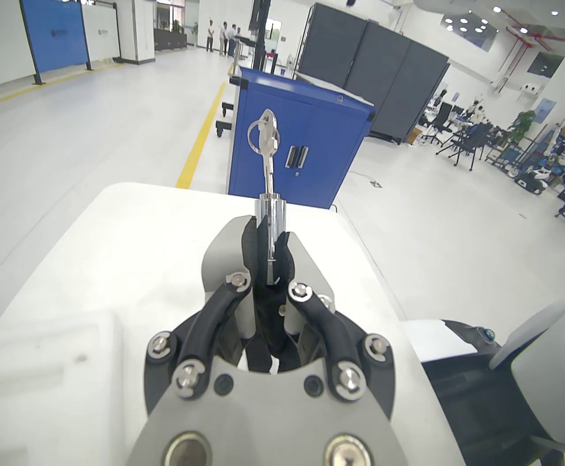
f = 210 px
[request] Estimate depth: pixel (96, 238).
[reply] Approx. 14.3 inches
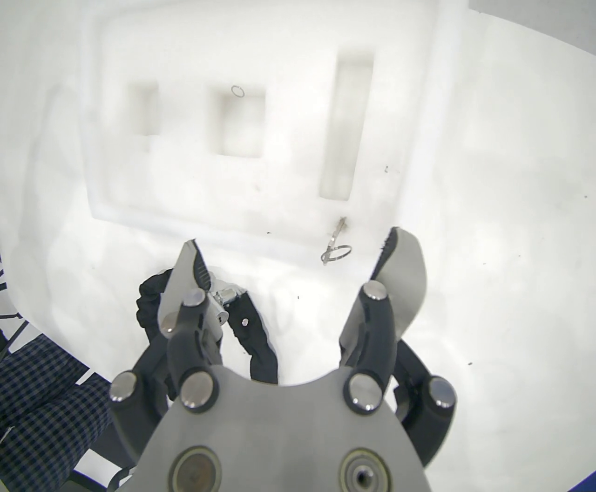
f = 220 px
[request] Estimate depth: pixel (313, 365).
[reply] Approx. 10.1 inches
